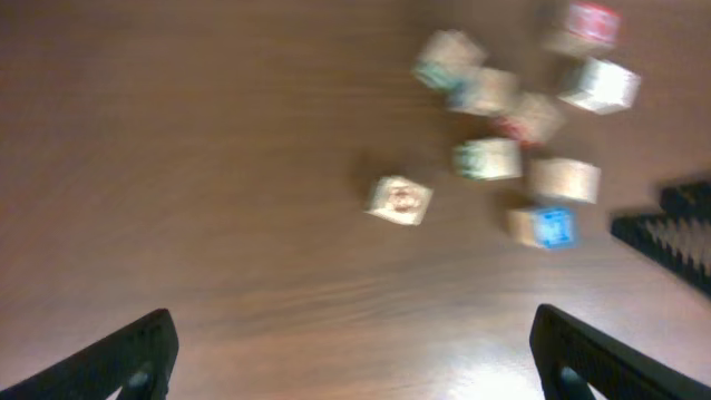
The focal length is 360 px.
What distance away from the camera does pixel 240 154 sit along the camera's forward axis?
0.282m

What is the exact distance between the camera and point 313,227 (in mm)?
292

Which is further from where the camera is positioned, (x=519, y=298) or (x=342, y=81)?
(x=519, y=298)

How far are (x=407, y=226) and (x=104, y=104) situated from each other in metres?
0.251

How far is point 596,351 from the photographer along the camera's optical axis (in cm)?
7.2

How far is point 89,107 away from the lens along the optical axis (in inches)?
10.44

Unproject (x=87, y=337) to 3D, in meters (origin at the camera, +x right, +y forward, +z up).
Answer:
(-0.198, 0.265, -0.101)

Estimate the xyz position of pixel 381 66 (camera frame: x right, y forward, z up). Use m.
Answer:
(0.022, 0.300, 0.111)

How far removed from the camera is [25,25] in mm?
259

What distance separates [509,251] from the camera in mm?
320

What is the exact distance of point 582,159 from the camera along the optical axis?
1.087 ft

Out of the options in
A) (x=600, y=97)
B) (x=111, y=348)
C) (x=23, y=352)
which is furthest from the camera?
(x=600, y=97)

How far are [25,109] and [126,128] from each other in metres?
0.068

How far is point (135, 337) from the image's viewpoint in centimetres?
7.8

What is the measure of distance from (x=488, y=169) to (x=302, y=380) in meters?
0.225

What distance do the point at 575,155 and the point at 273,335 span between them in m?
0.309

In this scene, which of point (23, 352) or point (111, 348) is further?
point (23, 352)

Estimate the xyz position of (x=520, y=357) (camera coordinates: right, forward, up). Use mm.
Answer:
(149, 322, -141)

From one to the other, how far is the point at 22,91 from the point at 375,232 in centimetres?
27.8

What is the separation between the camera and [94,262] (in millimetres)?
265

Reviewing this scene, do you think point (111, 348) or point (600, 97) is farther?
point (600, 97)

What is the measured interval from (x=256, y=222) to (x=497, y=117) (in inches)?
8.81

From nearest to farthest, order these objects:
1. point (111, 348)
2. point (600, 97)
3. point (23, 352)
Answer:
1. point (111, 348)
2. point (23, 352)
3. point (600, 97)
